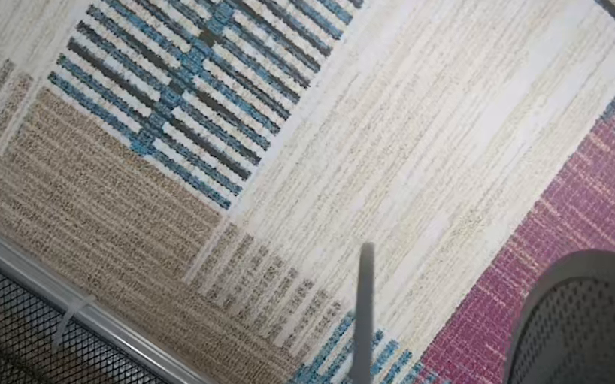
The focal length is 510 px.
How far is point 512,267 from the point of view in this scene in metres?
0.410

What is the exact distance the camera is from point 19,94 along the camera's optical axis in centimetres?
41.6

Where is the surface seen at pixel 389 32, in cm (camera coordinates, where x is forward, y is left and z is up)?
(39.9, -6.5, 11.3)

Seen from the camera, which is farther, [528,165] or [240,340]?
[240,340]

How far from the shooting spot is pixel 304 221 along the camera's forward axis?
41.5 cm

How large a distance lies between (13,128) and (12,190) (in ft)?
0.145

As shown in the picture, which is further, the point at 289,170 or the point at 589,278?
the point at 289,170

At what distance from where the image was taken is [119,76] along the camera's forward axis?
412 millimetres

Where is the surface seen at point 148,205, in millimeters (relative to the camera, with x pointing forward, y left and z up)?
(419, 123, -13)

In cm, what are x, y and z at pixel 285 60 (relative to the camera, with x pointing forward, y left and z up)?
(40.5, 1.4, 9.2)

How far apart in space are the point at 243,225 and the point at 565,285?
30.8 cm

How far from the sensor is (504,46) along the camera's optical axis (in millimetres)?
394

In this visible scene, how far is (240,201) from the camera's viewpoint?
16.37 inches

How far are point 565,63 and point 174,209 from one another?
1.082 feet

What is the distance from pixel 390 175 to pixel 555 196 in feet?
0.459

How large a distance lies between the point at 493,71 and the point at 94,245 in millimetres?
342

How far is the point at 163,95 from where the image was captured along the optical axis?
1.349 ft

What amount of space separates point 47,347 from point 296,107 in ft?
0.820

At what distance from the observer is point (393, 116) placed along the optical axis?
0.404 metres

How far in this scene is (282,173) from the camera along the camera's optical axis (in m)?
0.412
